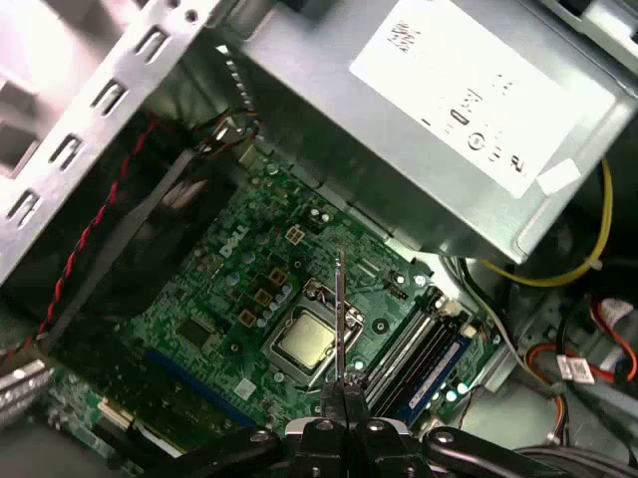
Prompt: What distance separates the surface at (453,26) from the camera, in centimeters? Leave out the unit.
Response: 14.4

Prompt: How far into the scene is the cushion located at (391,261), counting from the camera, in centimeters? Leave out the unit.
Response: no cushion visible

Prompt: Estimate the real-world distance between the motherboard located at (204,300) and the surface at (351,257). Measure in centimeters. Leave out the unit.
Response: 11.0

